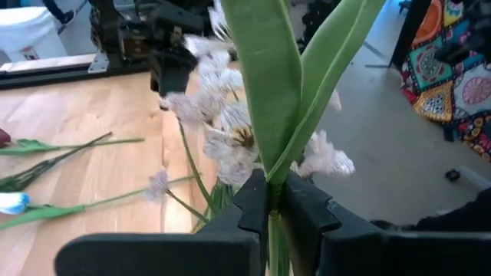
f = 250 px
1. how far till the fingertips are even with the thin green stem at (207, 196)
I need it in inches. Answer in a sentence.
Depth-wise, along the approach, the thin green stem at (207, 196) lies in front of the fingers by 10.5in.
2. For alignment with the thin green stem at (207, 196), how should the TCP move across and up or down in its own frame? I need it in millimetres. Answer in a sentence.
To center the thin green stem at (207, 196) on the tool axis, the gripper moves 79mm left and 178mm down.
